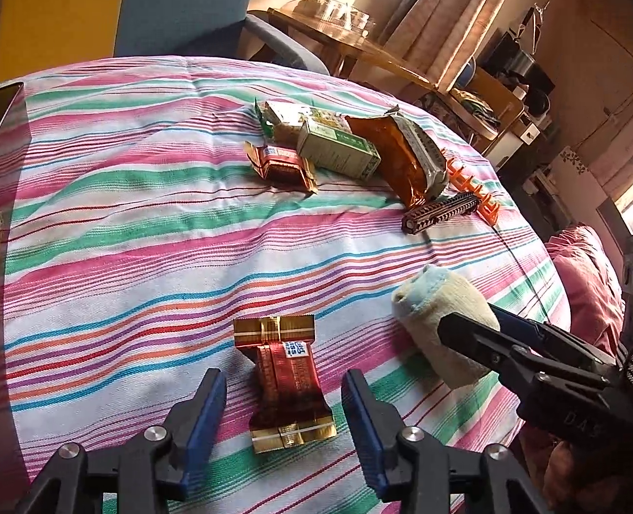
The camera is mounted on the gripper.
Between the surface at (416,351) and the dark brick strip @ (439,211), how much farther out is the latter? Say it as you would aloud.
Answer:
one hundred millimetres
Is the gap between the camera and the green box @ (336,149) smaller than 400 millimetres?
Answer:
yes
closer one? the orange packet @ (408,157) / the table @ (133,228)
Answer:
the table
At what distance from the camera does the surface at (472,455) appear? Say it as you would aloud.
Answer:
sixty-six millimetres
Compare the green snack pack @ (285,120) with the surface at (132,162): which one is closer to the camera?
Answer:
the surface at (132,162)
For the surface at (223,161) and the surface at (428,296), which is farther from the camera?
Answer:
the surface at (223,161)
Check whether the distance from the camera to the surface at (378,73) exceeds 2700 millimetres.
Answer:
no
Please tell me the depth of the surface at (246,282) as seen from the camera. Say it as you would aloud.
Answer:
one hundred fifty-seven millimetres
